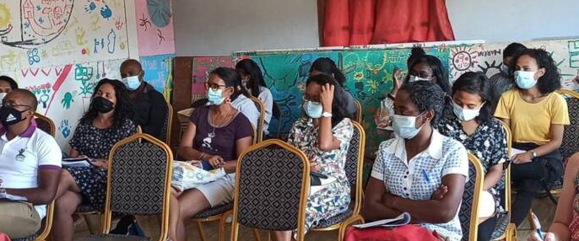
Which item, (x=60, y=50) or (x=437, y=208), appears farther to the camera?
(x=60, y=50)

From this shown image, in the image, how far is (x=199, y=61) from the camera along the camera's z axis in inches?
279

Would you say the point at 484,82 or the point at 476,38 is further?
the point at 476,38

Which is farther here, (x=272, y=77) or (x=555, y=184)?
(x=272, y=77)

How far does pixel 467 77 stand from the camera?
371 centimetres

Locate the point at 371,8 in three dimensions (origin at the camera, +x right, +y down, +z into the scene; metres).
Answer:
(0.80, -1.10, 7.40)

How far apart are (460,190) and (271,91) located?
3.54 meters

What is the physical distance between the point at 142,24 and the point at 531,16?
3646mm

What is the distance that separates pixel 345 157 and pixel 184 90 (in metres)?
3.43

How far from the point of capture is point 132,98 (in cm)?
568

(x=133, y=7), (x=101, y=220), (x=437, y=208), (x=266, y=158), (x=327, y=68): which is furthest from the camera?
(x=133, y=7)

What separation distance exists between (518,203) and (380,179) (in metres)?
1.44

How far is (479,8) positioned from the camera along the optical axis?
7135 mm

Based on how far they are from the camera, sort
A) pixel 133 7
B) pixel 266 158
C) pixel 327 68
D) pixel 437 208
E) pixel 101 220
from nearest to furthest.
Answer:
pixel 437 208
pixel 266 158
pixel 101 220
pixel 327 68
pixel 133 7

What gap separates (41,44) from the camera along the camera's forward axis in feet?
19.9

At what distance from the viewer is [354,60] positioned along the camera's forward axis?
19.4ft

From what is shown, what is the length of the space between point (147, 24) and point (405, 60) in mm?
2819

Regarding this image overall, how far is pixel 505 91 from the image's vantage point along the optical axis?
4754 millimetres

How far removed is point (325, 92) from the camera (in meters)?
3.95

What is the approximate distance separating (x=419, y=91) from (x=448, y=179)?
1.24ft

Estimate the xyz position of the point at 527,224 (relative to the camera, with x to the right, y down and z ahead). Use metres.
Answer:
(1.51, 0.66, 4.83)

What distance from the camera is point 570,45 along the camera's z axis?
5.38m

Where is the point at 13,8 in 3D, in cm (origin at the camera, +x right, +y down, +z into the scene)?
(-215, -87, 583)
